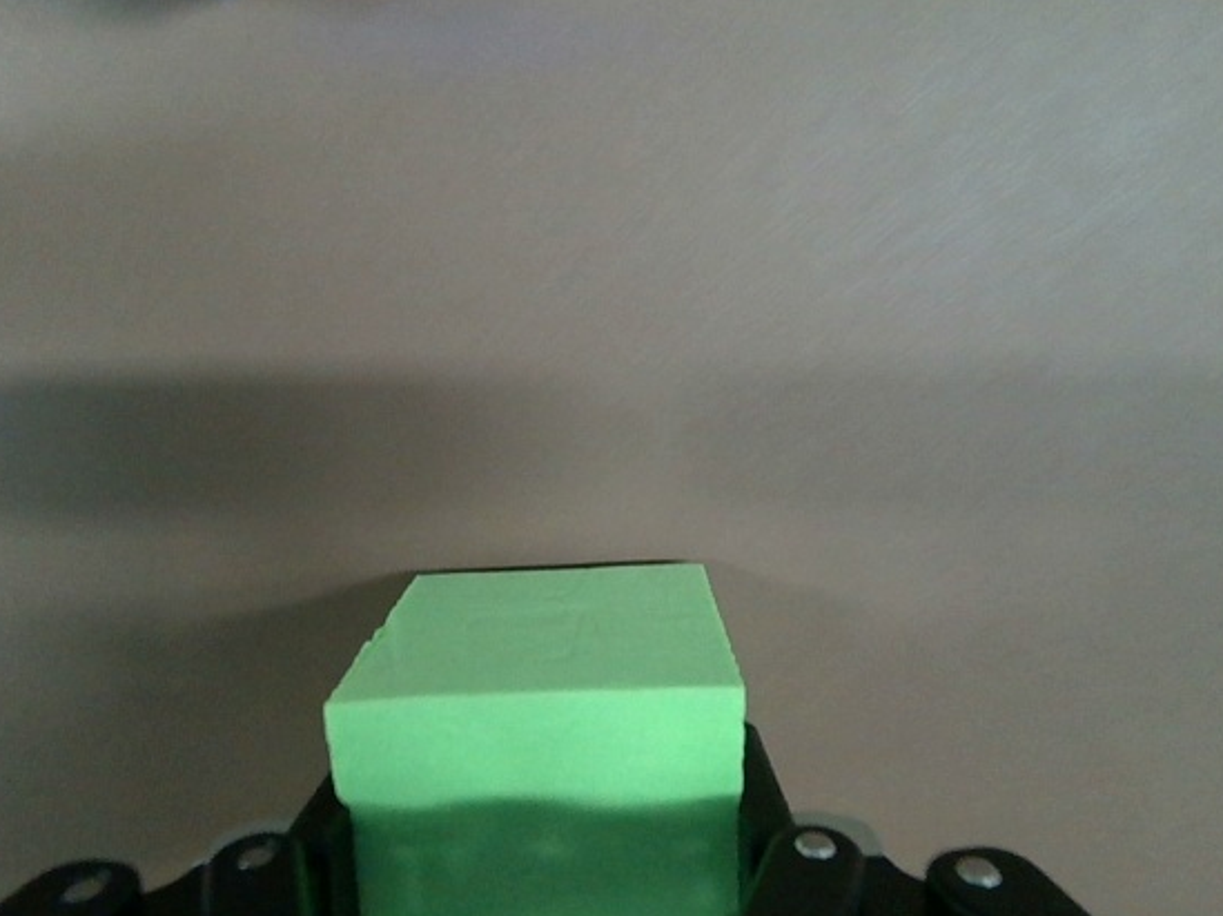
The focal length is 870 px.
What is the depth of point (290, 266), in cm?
17.8
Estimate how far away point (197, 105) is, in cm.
17.2
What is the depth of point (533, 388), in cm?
18.2
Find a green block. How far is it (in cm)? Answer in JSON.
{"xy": [537, 727], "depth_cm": 12.7}
